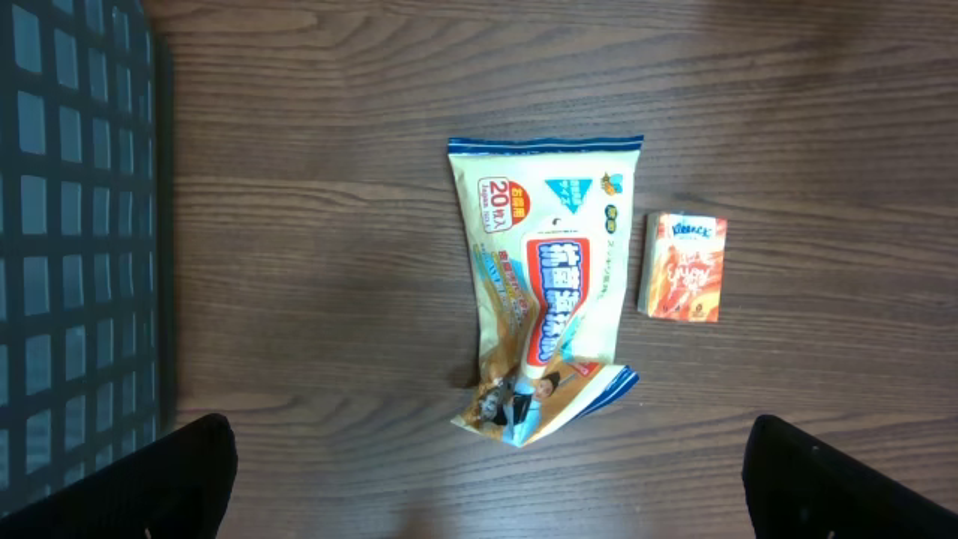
How far back from the lens is the snack pouch near <544, 187>? Round it.
33 centimetres
Compute the depth of the orange packet in camera coordinates. Round it.
34 centimetres
What's the orange packet's width? Round it.
5 centimetres
